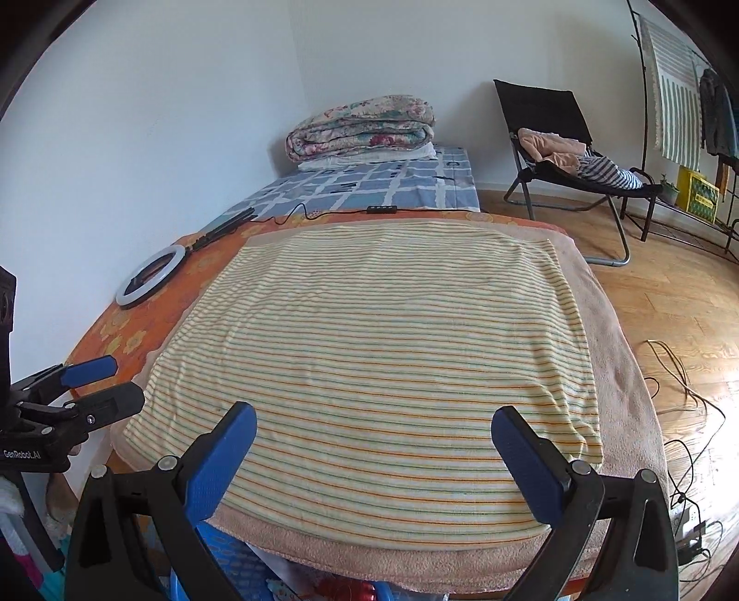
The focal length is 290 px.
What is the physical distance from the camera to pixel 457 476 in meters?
0.19

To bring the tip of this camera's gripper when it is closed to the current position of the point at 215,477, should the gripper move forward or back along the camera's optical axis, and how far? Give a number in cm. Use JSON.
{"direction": "back", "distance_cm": 6.0}

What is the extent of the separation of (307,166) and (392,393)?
53.20 inches

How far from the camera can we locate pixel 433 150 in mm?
1170

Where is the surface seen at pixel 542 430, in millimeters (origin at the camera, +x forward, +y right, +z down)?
(202, 149, 95)

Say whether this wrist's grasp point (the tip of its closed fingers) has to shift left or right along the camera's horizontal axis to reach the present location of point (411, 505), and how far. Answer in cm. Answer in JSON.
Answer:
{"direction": "right", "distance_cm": 2.9}

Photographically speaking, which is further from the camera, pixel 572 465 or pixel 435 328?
pixel 435 328

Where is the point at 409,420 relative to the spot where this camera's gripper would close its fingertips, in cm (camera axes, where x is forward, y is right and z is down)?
(10.4, 3.1, 4.9)

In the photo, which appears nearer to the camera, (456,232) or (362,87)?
(456,232)

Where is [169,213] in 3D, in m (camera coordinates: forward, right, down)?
(0.761, -0.714, -0.380)

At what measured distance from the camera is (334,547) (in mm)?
163

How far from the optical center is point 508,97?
41.76 inches

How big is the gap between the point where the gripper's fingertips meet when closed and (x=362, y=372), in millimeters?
152

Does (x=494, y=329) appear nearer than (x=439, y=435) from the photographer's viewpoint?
No

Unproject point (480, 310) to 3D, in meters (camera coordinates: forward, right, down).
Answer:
(0.321, 0.128, -0.012)

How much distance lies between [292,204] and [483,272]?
2.331 ft

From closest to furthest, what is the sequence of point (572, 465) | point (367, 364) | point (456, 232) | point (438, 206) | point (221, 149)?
point (572, 465)
point (367, 364)
point (456, 232)
point (438, 206)
point (221, 149)

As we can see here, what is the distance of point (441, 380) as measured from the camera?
0.26 meters

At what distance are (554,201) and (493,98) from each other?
0.73 metres

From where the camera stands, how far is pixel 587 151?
89.7cm

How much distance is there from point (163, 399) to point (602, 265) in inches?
56.09

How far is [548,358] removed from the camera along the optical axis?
0.833ft

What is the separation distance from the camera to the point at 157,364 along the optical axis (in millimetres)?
315

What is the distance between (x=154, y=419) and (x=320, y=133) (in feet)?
4.45

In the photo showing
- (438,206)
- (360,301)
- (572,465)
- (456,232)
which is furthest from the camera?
(438,206)

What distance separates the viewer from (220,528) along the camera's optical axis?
0.567 ft

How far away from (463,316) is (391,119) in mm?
1155
